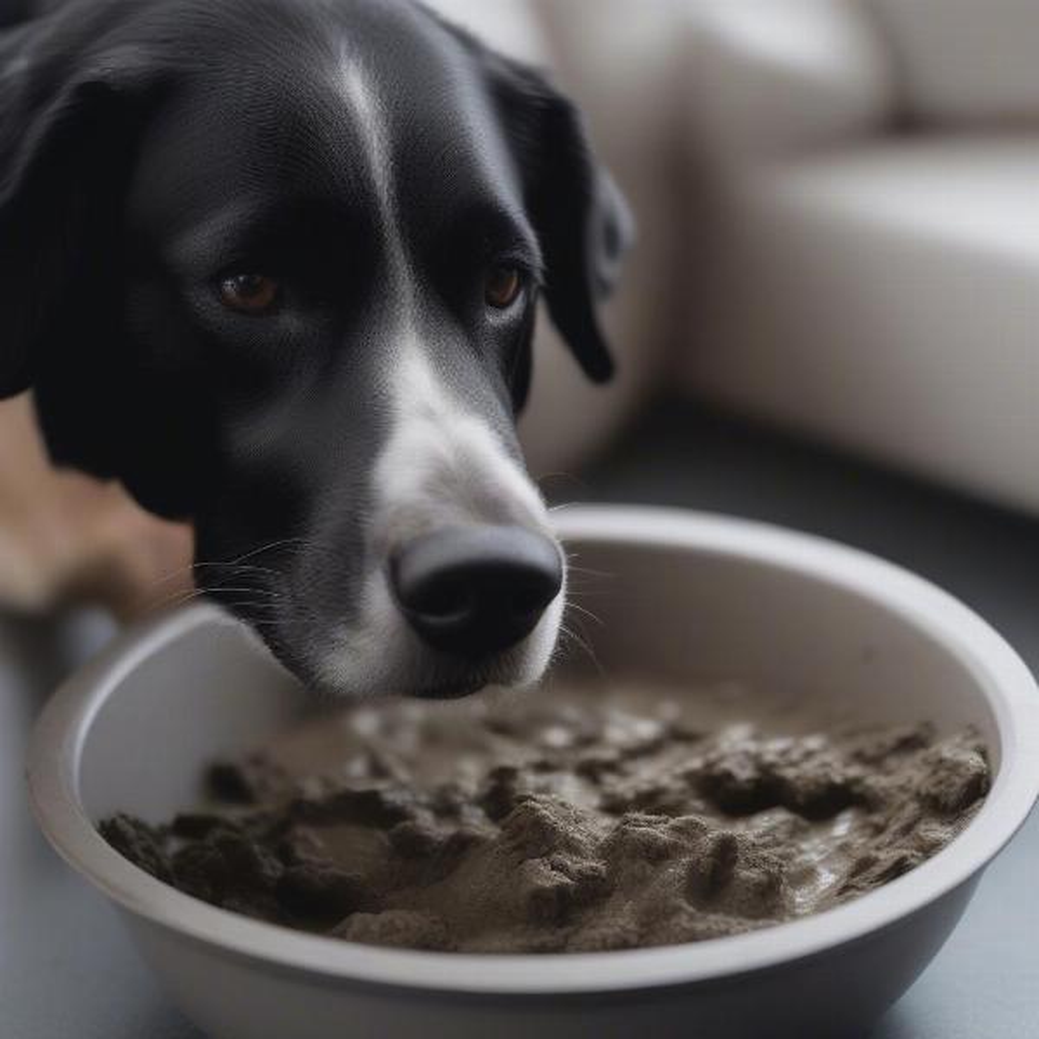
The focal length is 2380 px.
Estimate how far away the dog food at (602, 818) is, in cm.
63.4
